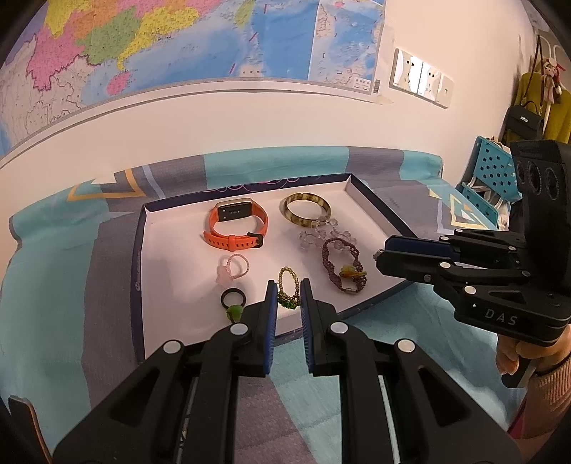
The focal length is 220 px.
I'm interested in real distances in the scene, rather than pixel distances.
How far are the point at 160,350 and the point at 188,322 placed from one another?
0.110 metres

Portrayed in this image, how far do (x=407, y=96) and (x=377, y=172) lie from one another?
18.9 centimetres

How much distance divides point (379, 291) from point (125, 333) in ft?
0.813

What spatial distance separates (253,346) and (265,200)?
0.227 meters

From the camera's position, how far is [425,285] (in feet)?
0.704

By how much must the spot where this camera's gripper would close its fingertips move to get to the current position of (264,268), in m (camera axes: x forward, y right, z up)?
(0.082, -0.022, -0.003)

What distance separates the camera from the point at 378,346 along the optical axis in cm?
7.3

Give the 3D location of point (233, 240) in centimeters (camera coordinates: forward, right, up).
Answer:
(21.3, -5.2, -1.0)

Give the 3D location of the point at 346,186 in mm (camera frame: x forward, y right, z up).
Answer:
(332, 94, 70)

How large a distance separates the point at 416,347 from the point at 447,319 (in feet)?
0.609

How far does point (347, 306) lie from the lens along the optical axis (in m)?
0.191

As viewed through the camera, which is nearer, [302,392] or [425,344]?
[302,392]

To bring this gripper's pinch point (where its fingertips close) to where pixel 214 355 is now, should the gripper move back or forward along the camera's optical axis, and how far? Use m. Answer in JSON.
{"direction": "back", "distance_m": 0.067}

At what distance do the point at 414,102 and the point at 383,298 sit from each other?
0.439 meters

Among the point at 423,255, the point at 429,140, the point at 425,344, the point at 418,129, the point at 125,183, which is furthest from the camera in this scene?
the point at 429,140

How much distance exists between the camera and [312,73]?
0.274 m

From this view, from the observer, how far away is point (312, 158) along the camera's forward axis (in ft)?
1.163

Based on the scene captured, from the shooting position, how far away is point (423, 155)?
0.474 m

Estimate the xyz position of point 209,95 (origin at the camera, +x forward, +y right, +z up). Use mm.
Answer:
(246, -106, 184)

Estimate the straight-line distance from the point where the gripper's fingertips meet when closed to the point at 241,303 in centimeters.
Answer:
7.1

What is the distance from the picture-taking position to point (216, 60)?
21.5 centimetres

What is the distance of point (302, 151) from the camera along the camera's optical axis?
347 millimetres

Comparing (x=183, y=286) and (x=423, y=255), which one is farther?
(x=183, y=286)

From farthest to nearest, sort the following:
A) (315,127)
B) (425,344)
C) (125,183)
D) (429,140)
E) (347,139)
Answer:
(429,140), (347,139), (315,127), (125,183), (425,344)

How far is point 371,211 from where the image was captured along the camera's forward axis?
294 millimetres

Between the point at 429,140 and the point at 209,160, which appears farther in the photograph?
the point at 429,140

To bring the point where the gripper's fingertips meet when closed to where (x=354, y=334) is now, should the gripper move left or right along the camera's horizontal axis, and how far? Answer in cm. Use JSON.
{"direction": "right", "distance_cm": 2.6}
